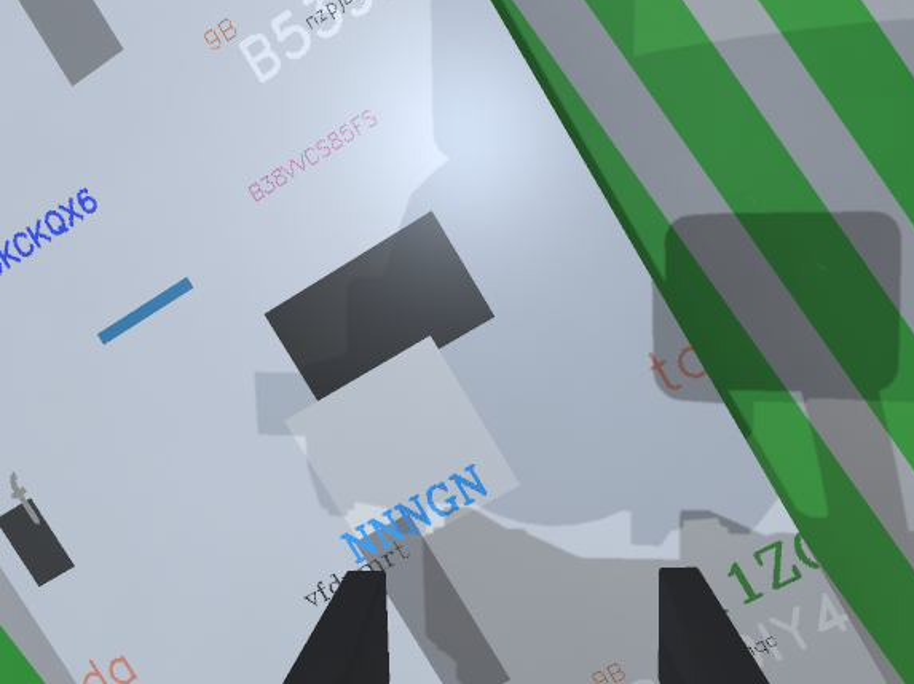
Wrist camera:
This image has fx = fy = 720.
how far forward along the gripper's axis is the book relative to the finger tips
Tell me briefly.
Roughly 4.4 cm ahead of the tips.
In the wrist camera image, does the gripper need to move up or down to point straight at the book? Tell me briefly.
Nudge it up.
gripper to the book: go left or go right? Tell me briefly.
Left, judging by the image.
Looking at the image, does the surface at [768, 85] sit to the right of the end effector?
yes
